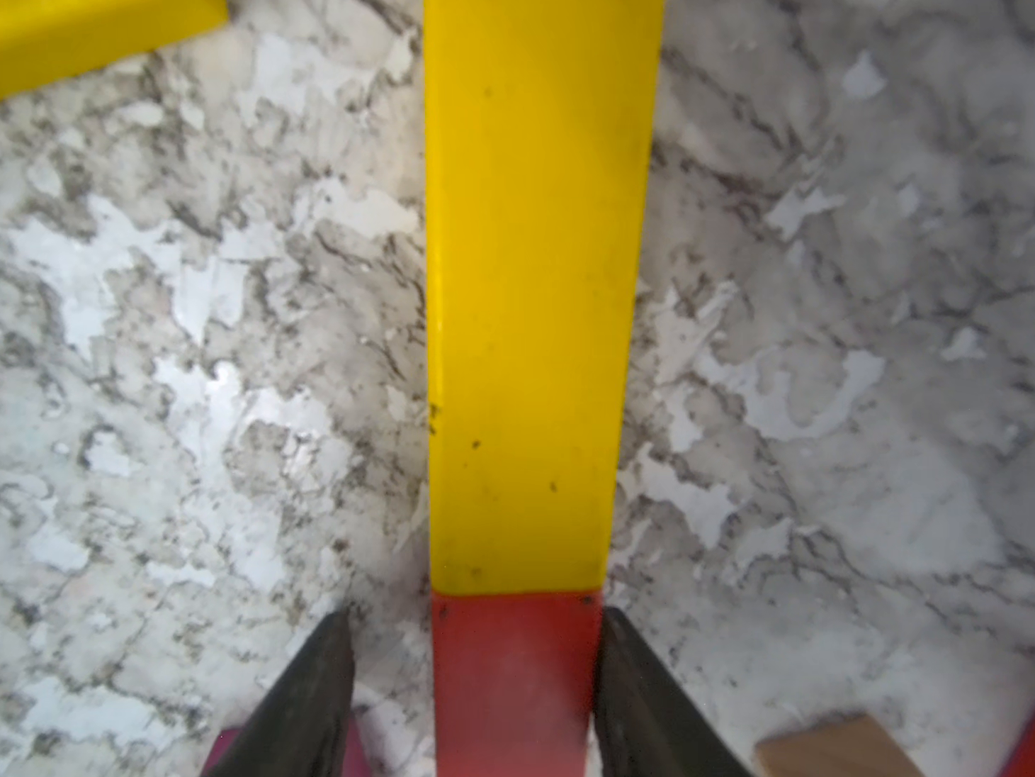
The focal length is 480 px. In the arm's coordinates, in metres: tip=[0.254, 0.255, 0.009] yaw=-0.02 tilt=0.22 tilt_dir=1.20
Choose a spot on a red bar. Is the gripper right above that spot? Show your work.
Red bar: pixel (512, 692)
Spot straight below the gripper: (462, 641)
Offset right in the image ≈ 0.008 m
Offset up in the image ≈ 0.000 m
Image right, in the arm's axes = (cos(yaw), sin(yaw)) = (cos(-0.02), sin(-0.02)) = (1.000, -0.020)
Image up, in the arm's axes = (-sin(yaw), cos(yaw)) = (0.020, 1.000)
Move = offset right × image right + offset up × image up = 0.008 × (1.000, -0.020) + 0.000 × (0.020, 1.000) = (0.008, 0.000) m
Goal = tip + move = (0.254, 0.255) + (0.008, 0.000) = (0.262, 0.255) m
Distance to move = √(0.008² + 0.000²) = 0.008 m
Lined up (within 0.02 m)? 0.008 < 0.02, so yes
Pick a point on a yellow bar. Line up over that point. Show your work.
Yellow bar: pixel (533, 278)
Spot straight below the gripper: (462, 641)
Offset right in the image ≈ 0.008 m
Offset up in the image ≈ 0.068 m
Image right, in the arm's axes = (cos(yaw), sin(yaw)) = (cos(-0.02), sin(-0.02)) = (1.000, -0.020)
Image up, in the arm's axes = (-sin(yaw), cos(yaw)) = (0.020, 1.000)
Move = offset right × image right + offset up × image up = 0.008 × (1.000, -0.020) + 0.068 × (0.020, 1.000) = (0.009, 0.068) m
Goal = tip + move = (0.254, 0.255) + (0.009, 0.068) = (0.263, 0.323) m
Distance to move = √(0.009² + 0.068²) = 0.069 m
Lined up to begin with (within 0.02 m)? 0.069 ≥ 0.02, so no
